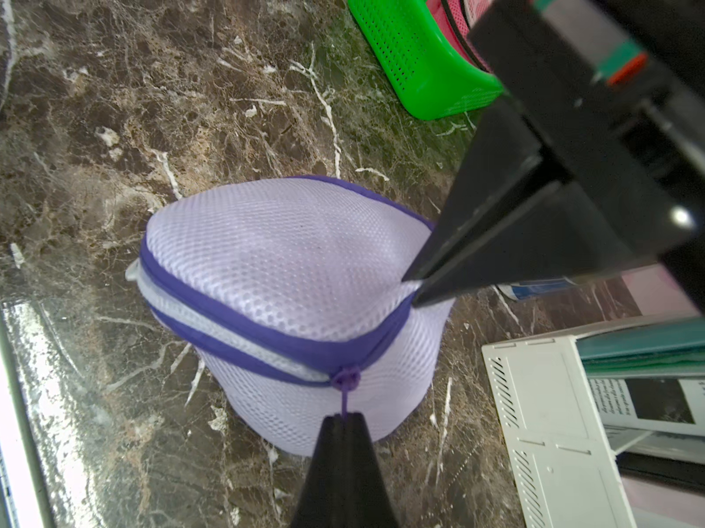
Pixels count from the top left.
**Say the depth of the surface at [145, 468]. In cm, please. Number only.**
17.3

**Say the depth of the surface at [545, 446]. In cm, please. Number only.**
26.9

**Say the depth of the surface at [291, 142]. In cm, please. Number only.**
29.2

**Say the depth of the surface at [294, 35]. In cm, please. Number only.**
33.8

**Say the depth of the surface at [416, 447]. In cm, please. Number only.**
25.8

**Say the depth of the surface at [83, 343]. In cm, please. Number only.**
17.6

